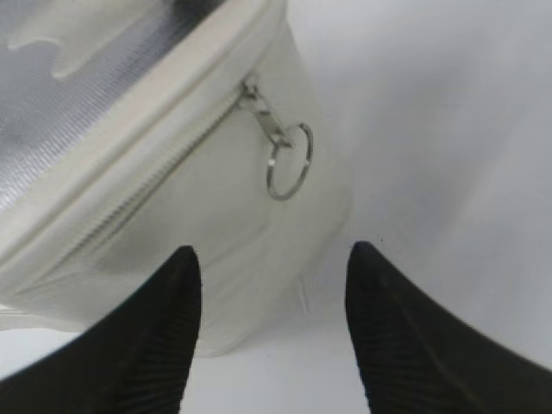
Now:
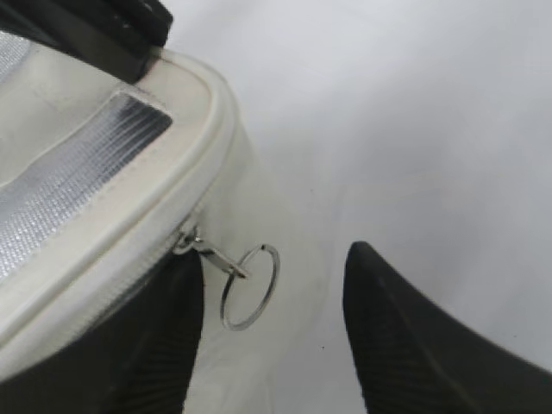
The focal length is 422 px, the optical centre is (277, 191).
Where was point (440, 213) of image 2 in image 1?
[454, 129]
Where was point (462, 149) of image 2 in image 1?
[474, 70]
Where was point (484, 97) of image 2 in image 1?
[493, 20]
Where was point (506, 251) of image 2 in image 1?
[518, 157]
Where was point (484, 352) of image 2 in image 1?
on the gripper
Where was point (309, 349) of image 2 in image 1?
[334, 258]
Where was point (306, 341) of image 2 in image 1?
[332, 251]
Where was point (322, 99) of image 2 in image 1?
[335, 34]
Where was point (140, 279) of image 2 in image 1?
[211, 128]
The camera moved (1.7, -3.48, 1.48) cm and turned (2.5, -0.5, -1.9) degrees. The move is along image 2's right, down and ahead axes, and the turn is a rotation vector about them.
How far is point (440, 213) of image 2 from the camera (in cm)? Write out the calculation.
Match in image 1: (454, 129)
Lens distortion: small
Corrected for the turn = (454, 129) rotated by (-2.5, 0.5, 1.9) degrees = (459, 153)
Parallax in y = 153 - 213 = -60 px
Pixels from centre = 153 - 191 = -38 px
Depth = (focal length * move down - pixels from centre * move ahead) / parallax = (422 * (-3.48) - (-38) * 1.48) / (-60) = (-1468.56 - (-56.24)) / (-60) = -1412.32 / (-60) = 23.5 cm
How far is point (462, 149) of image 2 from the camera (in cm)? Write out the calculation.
Match in image 1: (474, 70)
Lens distortion: small
Corrected for the turn = (474, 70) rotated by (-2.5, 0.5, 1.9) degrees = (480, 96)
Parallax in y = 96 - 149 = -53 px
Pixels from centre = 96 - 191 = -95 px
Depth = (focal length * move down - pixels from centre * move ahead) / parallax = (422 * (-3.48) - (-95) * 1.48) / (-53) = (-1468.56 - (-140.6)) / (-53) = -1327.96 / (-53) = 25.1 cm
